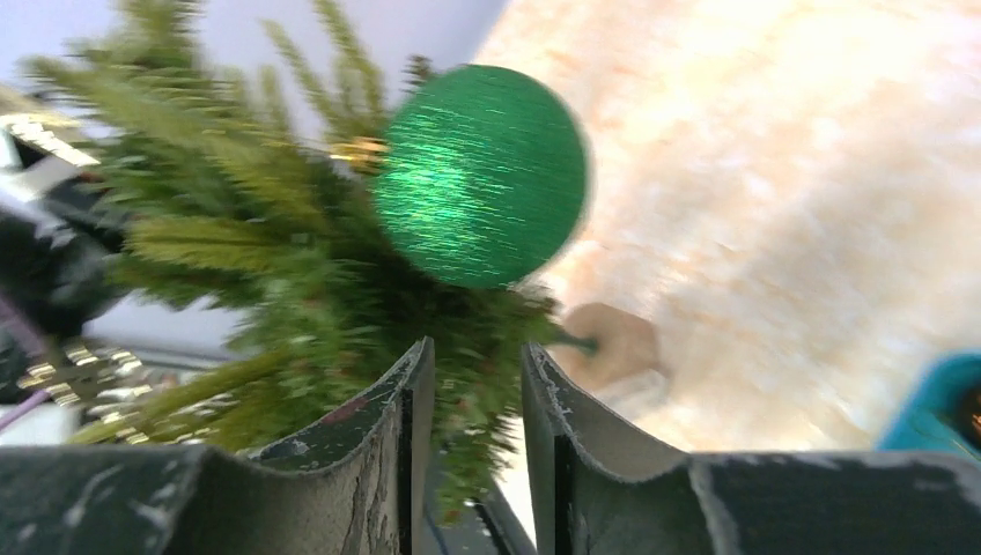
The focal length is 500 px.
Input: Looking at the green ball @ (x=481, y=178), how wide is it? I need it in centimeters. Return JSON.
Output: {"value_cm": 6.5}
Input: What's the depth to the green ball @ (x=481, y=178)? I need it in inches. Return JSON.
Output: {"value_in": 5.8}
